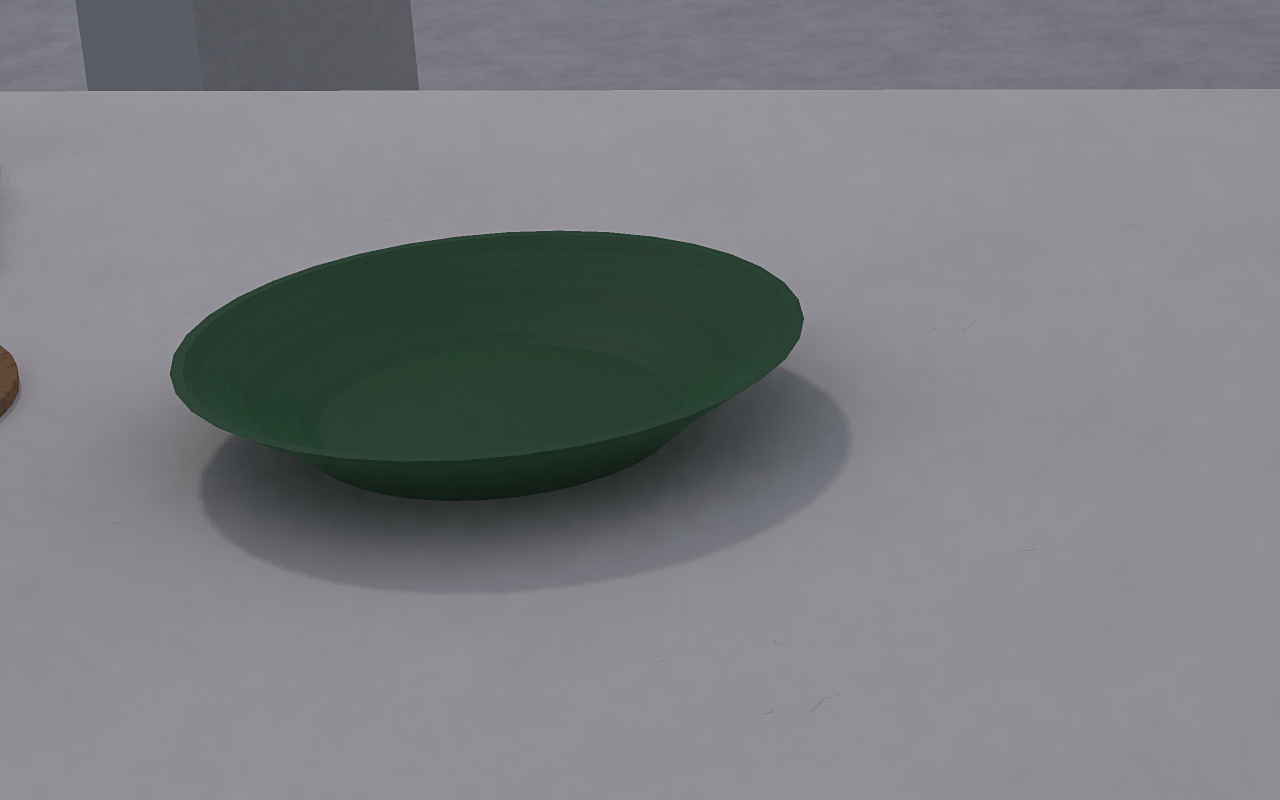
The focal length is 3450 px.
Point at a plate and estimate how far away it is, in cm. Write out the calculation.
Location: (488, 359)
Edge pixels: (177, 395), (799, 338)
Apparent span = sqrt((799 - 177)^2 + (395 - 338)^2) = 625 px
Actual span ≈ 14.9 cm
Distance from the camera = focal length * actual span / apparent span = 3450 * 14.9 / 625 = 82.2 cm
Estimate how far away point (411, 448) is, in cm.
83.3
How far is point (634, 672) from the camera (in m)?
0.721
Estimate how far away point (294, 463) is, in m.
0.841
